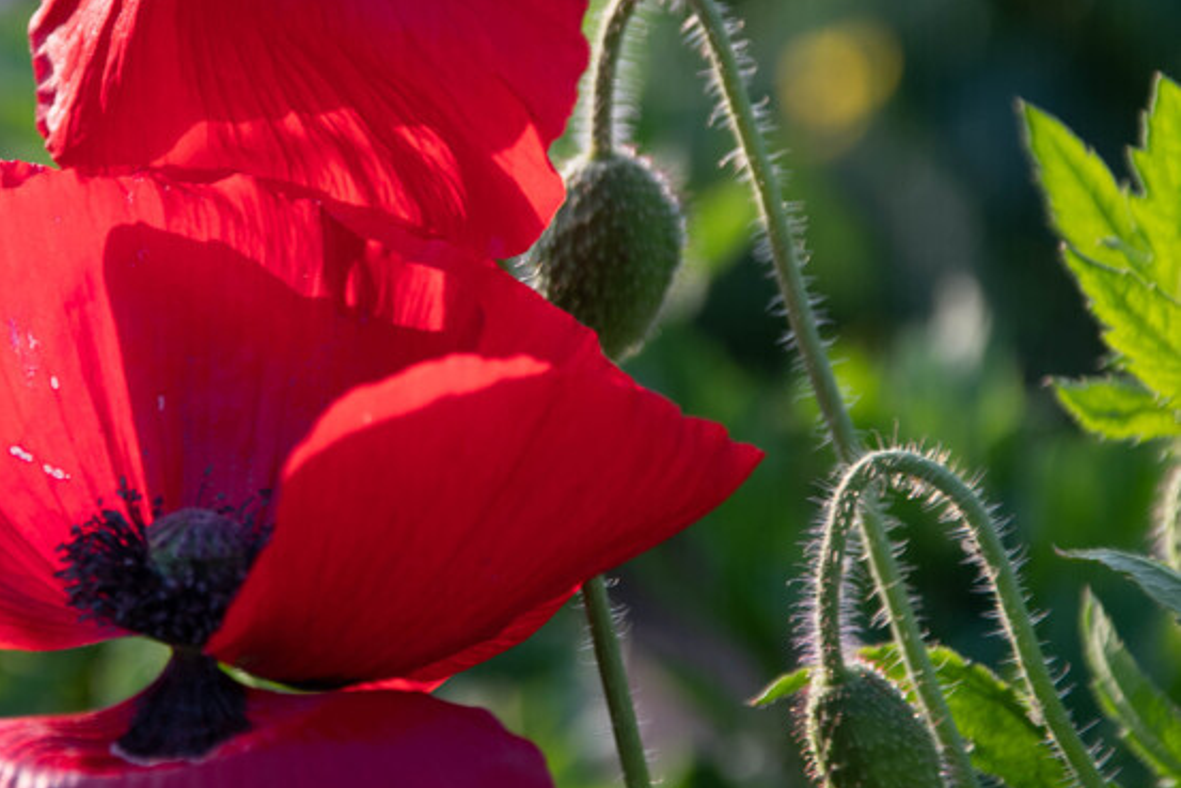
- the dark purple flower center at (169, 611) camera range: 0.30 m
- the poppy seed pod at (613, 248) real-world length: 0.02 m
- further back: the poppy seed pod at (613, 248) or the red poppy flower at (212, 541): The poppy seed pod
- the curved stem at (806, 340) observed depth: 0.34 m
